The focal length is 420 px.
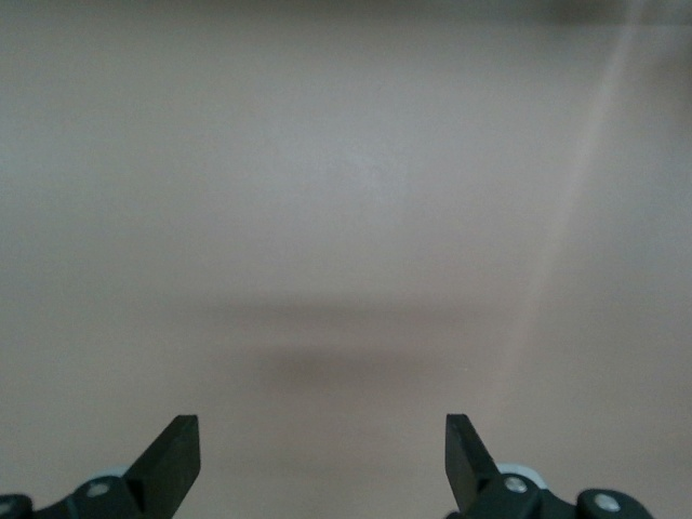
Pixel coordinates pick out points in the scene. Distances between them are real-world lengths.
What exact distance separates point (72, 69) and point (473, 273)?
0.60 meters

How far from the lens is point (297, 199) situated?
1.872 ft

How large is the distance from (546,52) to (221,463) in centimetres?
73.0

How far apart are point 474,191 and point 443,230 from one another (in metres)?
0.07

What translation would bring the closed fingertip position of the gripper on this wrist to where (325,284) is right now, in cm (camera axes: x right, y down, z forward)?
(-2.2, -3.4, 41.8)

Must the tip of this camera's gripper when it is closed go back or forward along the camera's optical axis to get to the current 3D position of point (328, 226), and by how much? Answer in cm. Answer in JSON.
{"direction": "forward", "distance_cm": 41.0}

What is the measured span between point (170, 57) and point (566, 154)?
547 mm

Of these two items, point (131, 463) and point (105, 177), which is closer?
point (105, 177)

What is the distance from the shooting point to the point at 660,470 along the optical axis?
2.025ft

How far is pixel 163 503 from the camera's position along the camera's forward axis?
0.12m

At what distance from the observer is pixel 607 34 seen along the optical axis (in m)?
0.56

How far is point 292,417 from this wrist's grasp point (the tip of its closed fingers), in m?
0.47

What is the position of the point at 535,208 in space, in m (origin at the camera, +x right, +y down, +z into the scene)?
(0.258, -0.078, 0.577)

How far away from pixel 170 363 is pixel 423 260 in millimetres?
384

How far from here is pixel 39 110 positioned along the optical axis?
0.55 m

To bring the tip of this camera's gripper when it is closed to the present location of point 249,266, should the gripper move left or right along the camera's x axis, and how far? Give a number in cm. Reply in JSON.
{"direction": "left", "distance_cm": 12.8}

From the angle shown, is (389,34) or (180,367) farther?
(180,367)

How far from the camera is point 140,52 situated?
54.7 cm

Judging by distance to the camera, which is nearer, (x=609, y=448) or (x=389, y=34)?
(x=389, y=34)

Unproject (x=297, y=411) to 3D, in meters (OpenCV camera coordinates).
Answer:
(-0.074, 0.211, 0.599)

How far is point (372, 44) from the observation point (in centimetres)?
55.2

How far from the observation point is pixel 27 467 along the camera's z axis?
60.0 cm

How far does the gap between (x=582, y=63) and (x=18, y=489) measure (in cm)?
99.0

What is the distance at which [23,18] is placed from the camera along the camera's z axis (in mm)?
541

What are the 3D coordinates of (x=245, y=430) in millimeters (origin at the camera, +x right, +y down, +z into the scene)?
(-149, 240, 601)
